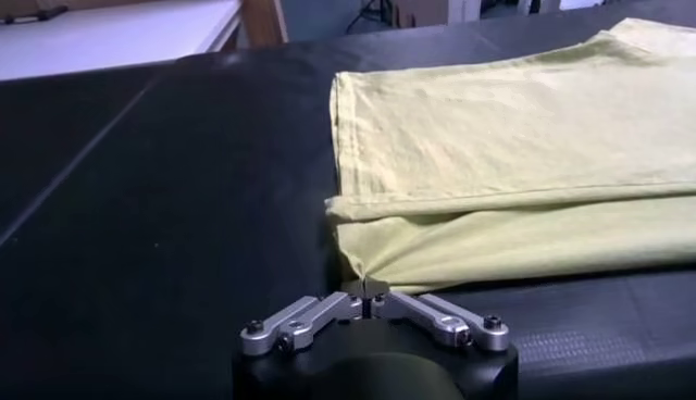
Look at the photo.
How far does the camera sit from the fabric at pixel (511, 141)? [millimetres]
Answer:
337 millimetres
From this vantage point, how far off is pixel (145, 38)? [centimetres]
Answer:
79.9 centimetres
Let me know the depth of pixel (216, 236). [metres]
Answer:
0.289 metres
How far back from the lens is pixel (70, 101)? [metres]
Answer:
0.526 metres
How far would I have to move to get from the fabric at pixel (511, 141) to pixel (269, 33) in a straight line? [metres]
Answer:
0.989 metres
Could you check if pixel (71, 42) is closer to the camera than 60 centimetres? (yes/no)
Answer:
no
